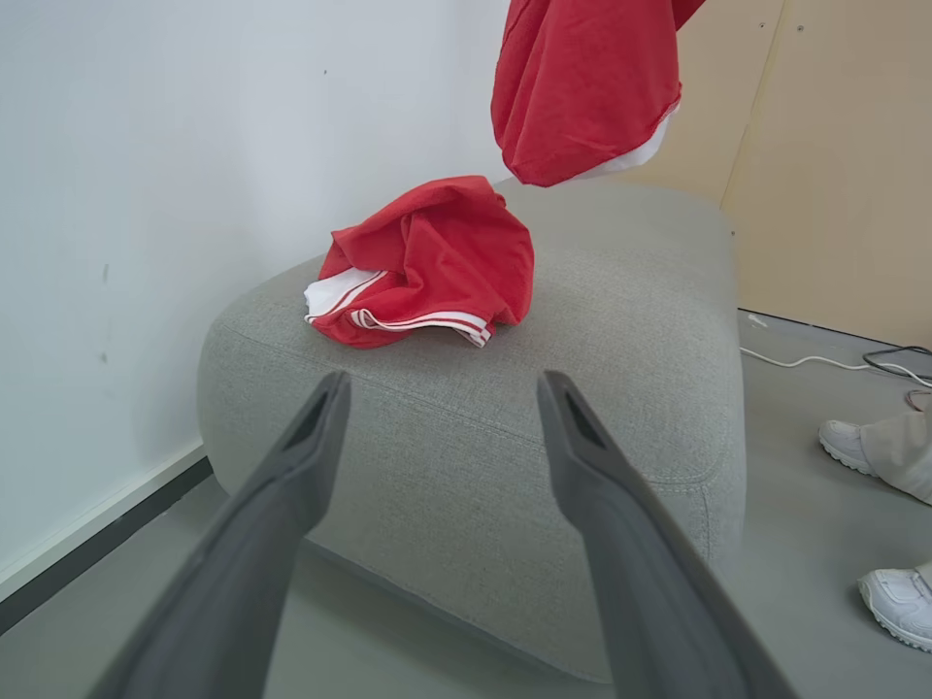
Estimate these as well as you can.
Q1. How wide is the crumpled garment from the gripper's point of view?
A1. Roughly 127 mm.

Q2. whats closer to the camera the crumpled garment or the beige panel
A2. It's the crumpled garment.

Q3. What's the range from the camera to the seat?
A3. Looks like 383 mm.

